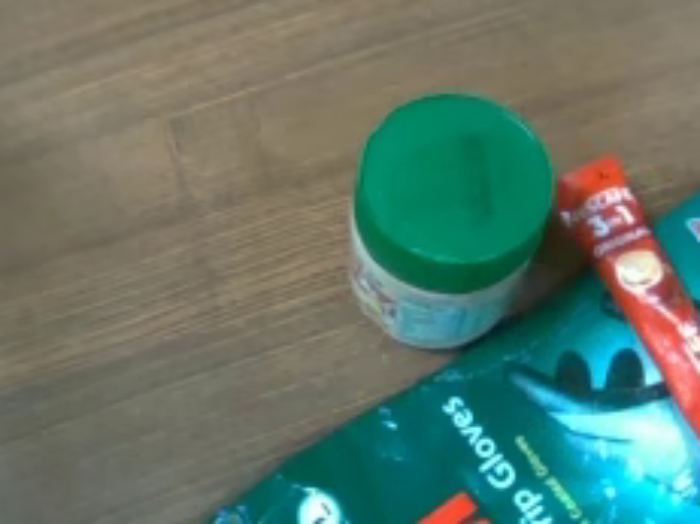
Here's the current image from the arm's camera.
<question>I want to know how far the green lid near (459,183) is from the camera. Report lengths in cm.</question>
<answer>32.7 centimetres</answer>
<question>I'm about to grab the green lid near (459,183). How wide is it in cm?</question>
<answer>6.4 centimetres</answer>
